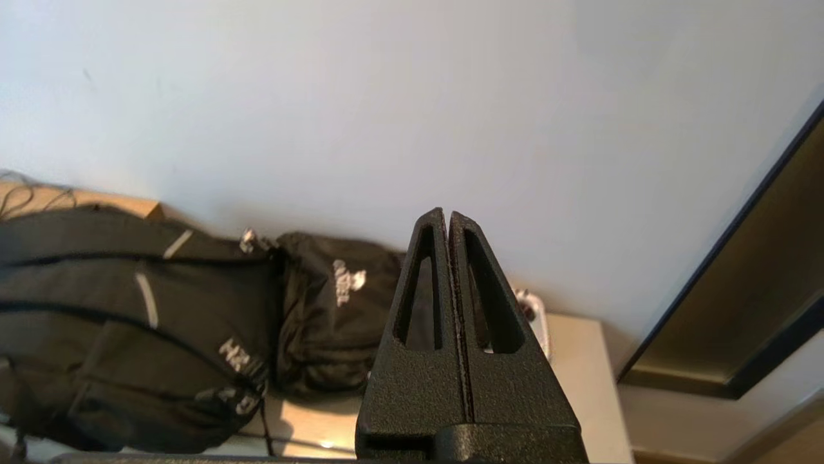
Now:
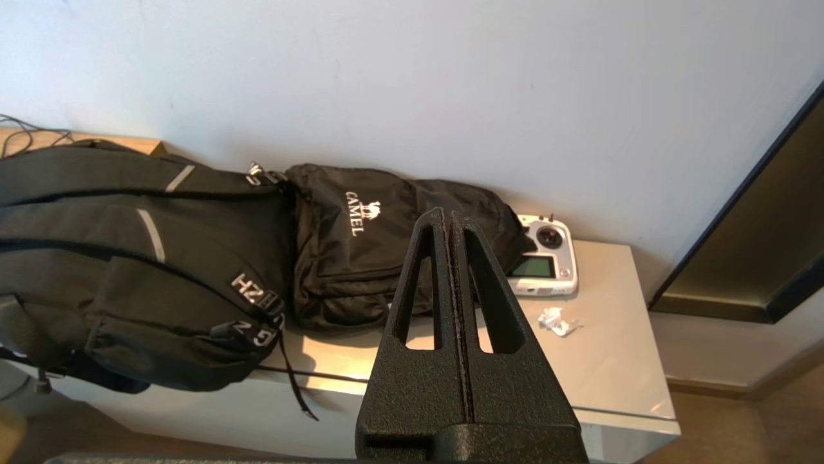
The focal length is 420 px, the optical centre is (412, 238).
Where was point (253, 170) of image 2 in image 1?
[247, 236]
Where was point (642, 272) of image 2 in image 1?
[610, 347]
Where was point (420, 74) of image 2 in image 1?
[408, 160]
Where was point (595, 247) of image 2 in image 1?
[566, 322]
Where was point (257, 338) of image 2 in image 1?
[240, 405]
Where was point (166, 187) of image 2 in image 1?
[164, 252]
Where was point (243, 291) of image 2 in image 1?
[230, 357]
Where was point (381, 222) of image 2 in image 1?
[366, 291]
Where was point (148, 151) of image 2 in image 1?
[146, 212]
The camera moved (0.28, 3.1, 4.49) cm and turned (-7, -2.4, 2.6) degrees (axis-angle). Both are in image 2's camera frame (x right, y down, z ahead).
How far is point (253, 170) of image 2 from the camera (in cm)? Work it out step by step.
Same point in image 1: (247, 236)
Lens distortion: small
With the camera's turn undone = (247, 236) rotated by (7, 2.4, -2.6) degrees = (265, 192)
Disparity in y = 192 − 170 = 22 px
Pixels from centre = 192 − 238 = -46 px
Depth = (focal length × move down − pixels from centre × move ahead) / disparity = (420 × 3.1 − (-46) × 4.49) / 22 = (1302 − (-206.54)) / 22 = 1508.54 / 22 = 68.6 cm
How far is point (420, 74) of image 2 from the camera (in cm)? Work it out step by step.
Same point in image 1: (408, 160)
Lens distortion: small
With the camera's turn undone = (408, 160) rotated by (7, 2.4, -2.6) degrees = (421, 105)
Disparity in y = 105 − 74 = 31 px
Pixels from centre = 105 − 238 = -133 px
Depth = (focal length × move down − pixels from centre × move ahead) / disparity = (420 × 3.1 − (-133) × 4.49) / 31 = (1302 − (-597.17)) / 31 = 1899.17 / 31 = 61.3 cm
